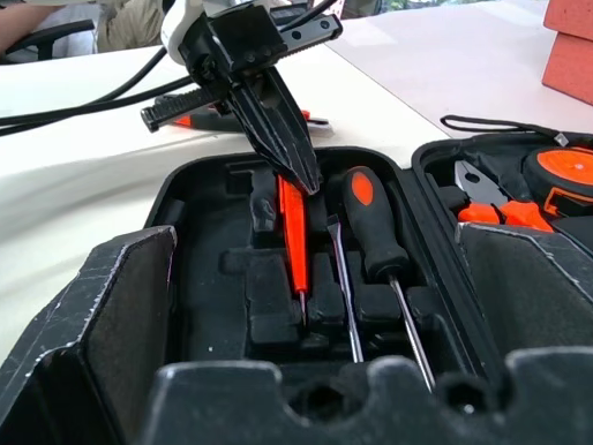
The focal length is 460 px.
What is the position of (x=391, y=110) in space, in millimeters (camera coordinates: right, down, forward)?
(86, -102, 418)

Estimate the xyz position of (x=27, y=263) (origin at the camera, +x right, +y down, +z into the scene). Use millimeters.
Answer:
(-153, 23, 255)

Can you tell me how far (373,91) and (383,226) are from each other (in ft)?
0.82

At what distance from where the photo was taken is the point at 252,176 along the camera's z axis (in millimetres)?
282

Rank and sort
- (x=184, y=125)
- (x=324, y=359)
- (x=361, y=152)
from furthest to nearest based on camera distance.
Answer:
(x=184, y=125)
(x=361, y=152)
(x=324, y=359)

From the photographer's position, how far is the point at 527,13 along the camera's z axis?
2.193 ft

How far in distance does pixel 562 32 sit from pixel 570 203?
9.11 inches

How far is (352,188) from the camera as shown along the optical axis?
0.861 feet

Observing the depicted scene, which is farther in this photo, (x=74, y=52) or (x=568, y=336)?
(x=74, y=52)

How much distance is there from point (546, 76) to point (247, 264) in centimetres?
35.4

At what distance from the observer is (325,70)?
1.622 ft

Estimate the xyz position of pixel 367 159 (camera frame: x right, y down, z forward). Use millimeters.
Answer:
(44, -39, 288)

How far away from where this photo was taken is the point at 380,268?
0.715 feet

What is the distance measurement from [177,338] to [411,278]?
0.11 meters

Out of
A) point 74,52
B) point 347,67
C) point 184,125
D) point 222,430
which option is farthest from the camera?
point 74,52

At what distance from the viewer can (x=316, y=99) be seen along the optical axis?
435 millimetres

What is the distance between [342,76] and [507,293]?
1.415 feet

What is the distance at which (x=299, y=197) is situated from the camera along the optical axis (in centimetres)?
25.7

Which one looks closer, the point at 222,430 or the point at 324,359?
the point at 222,430

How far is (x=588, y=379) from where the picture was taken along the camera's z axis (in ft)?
0.17

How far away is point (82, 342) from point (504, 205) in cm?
23.2

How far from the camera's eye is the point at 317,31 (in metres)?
0.28

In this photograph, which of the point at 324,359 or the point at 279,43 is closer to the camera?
the point at 324,359
